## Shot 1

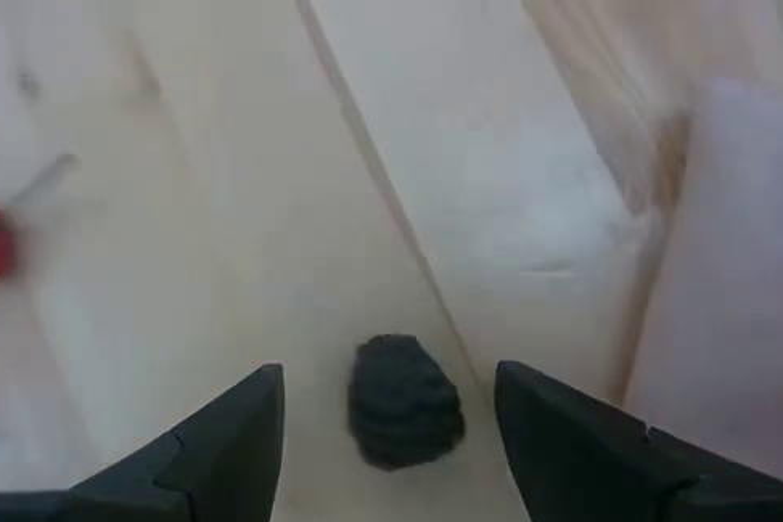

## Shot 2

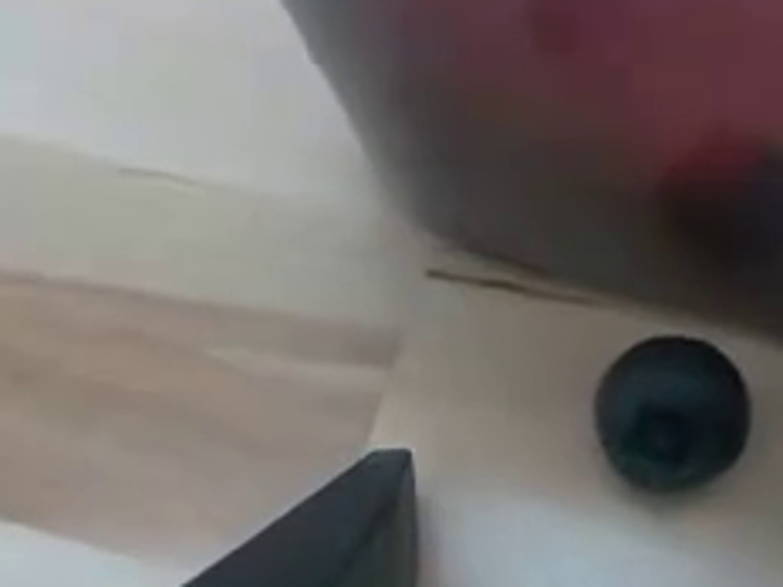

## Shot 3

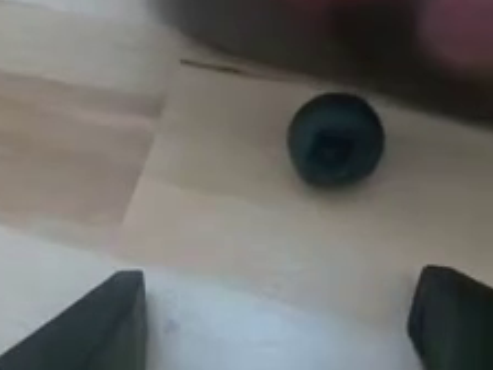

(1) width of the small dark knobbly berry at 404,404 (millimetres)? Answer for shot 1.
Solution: 25
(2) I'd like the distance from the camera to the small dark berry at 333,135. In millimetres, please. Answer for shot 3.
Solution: 109
